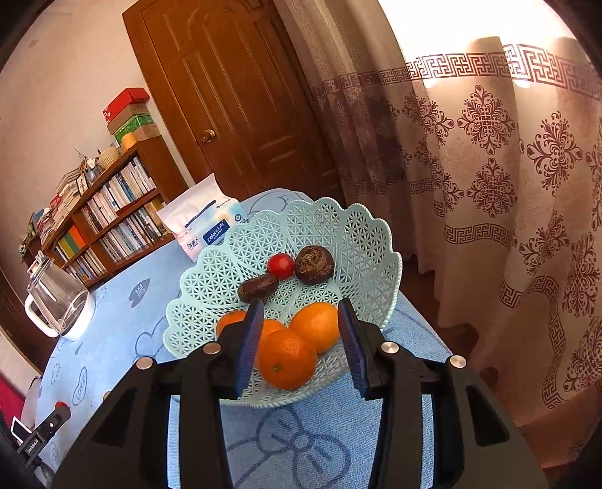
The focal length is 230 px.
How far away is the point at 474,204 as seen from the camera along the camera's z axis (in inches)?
16.45

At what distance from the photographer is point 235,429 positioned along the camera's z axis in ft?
0.437

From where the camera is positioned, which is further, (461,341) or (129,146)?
(129,146)

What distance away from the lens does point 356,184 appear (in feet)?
2.786

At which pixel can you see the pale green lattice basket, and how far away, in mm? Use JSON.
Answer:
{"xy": [361, 240], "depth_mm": 206}

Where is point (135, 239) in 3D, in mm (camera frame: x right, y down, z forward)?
(-1022, -34, 1170)

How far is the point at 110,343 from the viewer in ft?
0.866

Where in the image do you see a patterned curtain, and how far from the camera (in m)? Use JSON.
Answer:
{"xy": [489, 187], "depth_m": 0.380}

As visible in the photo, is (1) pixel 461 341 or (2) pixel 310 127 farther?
(2) pixel 310 127

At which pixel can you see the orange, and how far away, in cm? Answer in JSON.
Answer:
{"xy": [287, 359], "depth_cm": 12.1}

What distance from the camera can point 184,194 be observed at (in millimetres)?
353

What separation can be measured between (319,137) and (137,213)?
3.590ft

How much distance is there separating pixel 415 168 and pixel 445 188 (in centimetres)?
29.1

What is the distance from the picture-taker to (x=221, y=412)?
0.148m

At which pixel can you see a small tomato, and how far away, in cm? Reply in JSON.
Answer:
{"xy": [280, 264], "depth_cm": 23.8}

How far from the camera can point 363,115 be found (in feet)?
2.120

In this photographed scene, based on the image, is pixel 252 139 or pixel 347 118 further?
pixel 252 139

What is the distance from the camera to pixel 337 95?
0.659m

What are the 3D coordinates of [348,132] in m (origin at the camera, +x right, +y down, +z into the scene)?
(0.165, -0.393, 0.733)

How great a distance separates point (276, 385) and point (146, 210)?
130.6cm

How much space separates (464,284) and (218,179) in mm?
1240
